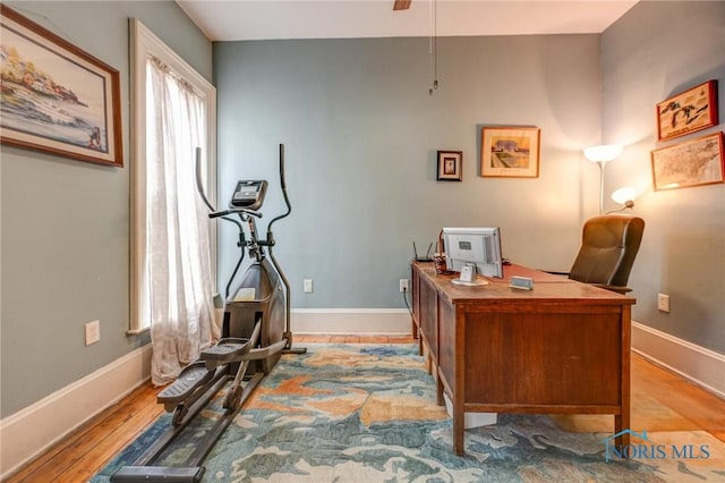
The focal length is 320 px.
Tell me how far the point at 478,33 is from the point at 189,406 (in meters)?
3.66

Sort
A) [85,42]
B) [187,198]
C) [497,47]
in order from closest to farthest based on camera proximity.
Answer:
[85,42]
[187,198]
[497,47]

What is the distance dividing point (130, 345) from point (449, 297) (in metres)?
1.99

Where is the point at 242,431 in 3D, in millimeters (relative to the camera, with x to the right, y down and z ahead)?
(-597, 948, 1603)

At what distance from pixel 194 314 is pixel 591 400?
2485 millimetres

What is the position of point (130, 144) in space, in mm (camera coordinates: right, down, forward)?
(-1452, -607, 2010)

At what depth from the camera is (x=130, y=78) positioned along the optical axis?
2.01 meters

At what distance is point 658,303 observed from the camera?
94.7 inches

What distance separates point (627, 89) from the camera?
2.71 metres

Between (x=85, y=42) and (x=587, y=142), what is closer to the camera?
(x=85, y=42)

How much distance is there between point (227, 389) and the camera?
2.04 metres

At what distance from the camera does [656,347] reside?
241cm

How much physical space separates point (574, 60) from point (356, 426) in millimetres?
3619

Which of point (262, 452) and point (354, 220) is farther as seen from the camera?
point (354, 220)

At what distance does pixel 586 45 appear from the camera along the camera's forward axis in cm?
302

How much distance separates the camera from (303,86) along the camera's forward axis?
3.07m

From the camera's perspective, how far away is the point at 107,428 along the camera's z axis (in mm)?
1655

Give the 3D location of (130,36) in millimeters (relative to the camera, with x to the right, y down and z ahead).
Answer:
(-1456, -1285, 2016)

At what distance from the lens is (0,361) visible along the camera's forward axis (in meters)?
1.32

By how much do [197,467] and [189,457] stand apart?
11cm

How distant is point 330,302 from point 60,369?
1.94m

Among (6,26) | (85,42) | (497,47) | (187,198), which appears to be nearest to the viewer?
(6,26)
